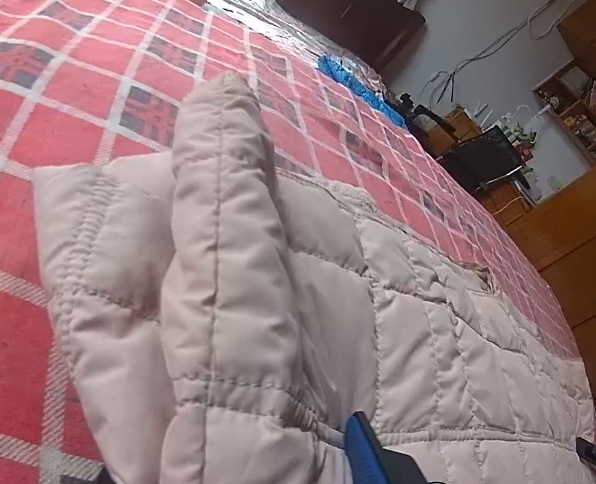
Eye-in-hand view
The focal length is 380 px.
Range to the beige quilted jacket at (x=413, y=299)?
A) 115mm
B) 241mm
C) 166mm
C)
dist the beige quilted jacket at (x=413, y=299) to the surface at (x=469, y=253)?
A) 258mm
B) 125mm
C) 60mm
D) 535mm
A)
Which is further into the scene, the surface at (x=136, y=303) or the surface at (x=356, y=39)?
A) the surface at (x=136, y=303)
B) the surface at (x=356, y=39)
B)
